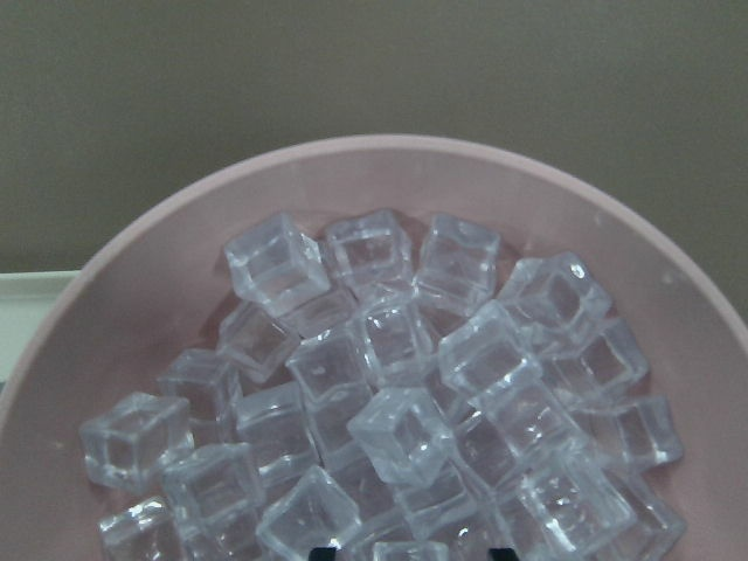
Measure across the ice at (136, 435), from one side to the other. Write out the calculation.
Real size ≈ 2.4 cm
Edge pixels: (117, 404), (159, 472)
Size in the image = sqrt((159 - 117)^2 + (472 - 404)^2) = 80 px
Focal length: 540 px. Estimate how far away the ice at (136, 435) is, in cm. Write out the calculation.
Distance from the camera = focal length * real size / size in the image = 540 * 2.4 / 80 = 16.2 cm
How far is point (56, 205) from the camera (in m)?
0.233
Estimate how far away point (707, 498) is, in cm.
15.6
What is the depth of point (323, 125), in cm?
23.6
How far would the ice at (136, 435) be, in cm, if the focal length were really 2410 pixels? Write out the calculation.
Distance from the camera = focal length * real size / size in the image = 2410 * 2.4 / 80 = 72.3 cm
